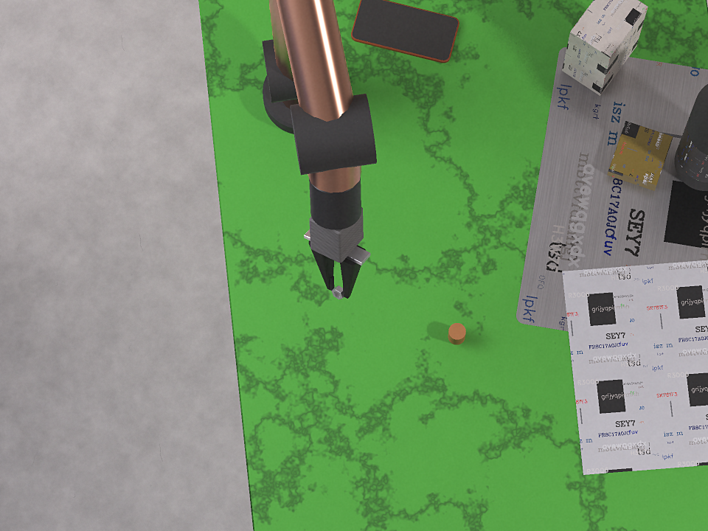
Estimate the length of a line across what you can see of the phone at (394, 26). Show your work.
Actual size ~ 15.0 cm
Endpoints: (355, 17), (454, 41)
Size in pixels = sqrt((454 - 355)**2 + (41 - 17)**2) = 102 px
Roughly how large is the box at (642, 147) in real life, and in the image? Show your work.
Actual size ~ 8.4 cm
Endpoints: (631, 182), (649, 128)
Size in pixels = sqrt((649 - 631)**2 + (182 - 128)**2) = 57 px
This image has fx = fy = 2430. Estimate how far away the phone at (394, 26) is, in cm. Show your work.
Distance from the camera = focal length * actual size / size in pixels = 2430 * 15.0 / 102 = 357.4 cm
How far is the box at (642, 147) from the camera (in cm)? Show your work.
Distance from the camera = focal length * actual size / size in pixels = 2430 * 8.4 / 57 = 358.1 cm
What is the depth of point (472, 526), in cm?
338.7
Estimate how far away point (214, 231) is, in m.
4.384
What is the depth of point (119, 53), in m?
4.478
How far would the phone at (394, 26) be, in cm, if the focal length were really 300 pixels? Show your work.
Distance from the camera = focal length * actual size / size in pixels = 300 * 15.0 / 102 = 44.1 cm
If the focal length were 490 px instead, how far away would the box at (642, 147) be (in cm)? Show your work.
Distance from the camera = focal length * actual size / size in pixels = 490 * 8.4 / 57 = 72.2 cm
